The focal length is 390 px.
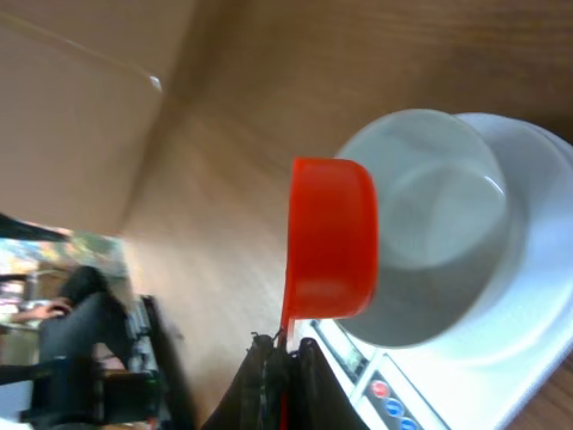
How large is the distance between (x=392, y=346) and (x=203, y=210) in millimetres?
459

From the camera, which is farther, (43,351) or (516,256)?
(43,351)

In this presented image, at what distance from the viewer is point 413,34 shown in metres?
0.327

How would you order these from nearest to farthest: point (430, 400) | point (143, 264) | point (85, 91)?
point (430, 400) < point (143, 264) < point (85, 91)

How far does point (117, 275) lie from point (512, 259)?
9.218ft

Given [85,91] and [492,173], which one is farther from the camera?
[85,91]

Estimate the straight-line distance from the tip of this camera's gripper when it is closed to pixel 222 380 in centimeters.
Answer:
39.9

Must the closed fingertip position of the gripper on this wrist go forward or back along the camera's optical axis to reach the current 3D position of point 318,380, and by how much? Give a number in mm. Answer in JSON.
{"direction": "back", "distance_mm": 25}

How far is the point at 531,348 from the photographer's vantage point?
0.183 meters

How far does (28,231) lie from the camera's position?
0.916ft

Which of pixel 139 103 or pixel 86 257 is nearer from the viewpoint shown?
pixel 139 103

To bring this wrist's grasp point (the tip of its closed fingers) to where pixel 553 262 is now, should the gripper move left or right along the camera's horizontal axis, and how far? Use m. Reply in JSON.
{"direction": "right", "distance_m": 0.121}

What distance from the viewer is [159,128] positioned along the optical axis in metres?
0.883

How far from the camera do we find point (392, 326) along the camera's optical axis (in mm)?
202

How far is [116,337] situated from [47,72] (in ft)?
3.701

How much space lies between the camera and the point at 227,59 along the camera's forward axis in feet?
2.122

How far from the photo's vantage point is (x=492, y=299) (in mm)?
170

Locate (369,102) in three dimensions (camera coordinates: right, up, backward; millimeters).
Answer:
(76, 103, -353)

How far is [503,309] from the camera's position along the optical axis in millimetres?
186

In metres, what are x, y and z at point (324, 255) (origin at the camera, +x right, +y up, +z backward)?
(0.009, -0.010, -0.097)

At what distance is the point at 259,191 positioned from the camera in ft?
1.553

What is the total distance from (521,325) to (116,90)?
0.904 meters

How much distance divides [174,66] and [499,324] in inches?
34.69

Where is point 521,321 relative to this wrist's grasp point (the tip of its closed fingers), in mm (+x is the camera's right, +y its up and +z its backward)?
(110, -16, -85)

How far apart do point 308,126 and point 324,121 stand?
0.081 ft

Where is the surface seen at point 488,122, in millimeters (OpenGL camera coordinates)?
(112, 51, -212)

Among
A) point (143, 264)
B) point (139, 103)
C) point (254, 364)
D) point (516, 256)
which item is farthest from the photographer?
point (139, 103)
